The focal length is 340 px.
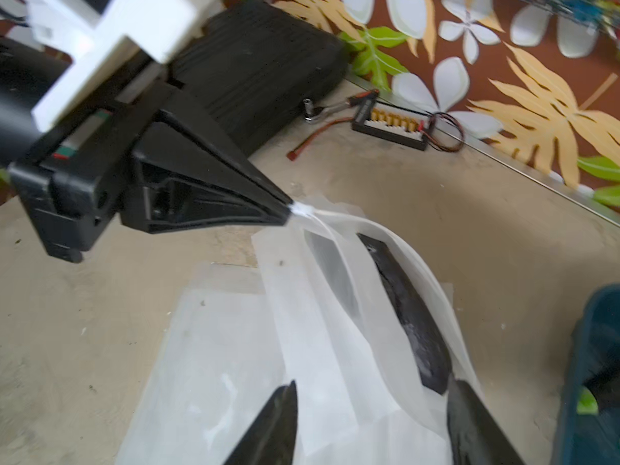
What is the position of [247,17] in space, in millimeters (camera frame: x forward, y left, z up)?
(677, 119, 394)

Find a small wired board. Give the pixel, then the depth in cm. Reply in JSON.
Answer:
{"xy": [390, 122], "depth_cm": 56.9}

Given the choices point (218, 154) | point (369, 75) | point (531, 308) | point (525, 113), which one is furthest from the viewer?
point (369, 75)

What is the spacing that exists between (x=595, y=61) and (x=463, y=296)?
32.0 centimetres

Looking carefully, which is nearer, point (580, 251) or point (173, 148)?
point (173, 148)

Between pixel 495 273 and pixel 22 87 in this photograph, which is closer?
pixel 22 87

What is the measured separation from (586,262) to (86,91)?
53.8 centimetres

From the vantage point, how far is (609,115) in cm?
38.3

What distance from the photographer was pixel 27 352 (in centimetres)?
49.1

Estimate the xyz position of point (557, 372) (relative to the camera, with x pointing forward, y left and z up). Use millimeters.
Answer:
(359, -284, -151)

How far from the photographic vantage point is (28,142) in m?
0.173

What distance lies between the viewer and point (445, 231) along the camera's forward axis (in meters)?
0.468

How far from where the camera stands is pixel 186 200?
21.1cm

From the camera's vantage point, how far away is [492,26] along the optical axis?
0.428 m

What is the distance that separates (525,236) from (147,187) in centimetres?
46.6

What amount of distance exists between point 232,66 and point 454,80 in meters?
0.379

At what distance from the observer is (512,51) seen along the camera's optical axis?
42.7 cm

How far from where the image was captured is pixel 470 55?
0.478 metres

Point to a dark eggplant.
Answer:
(411,322)
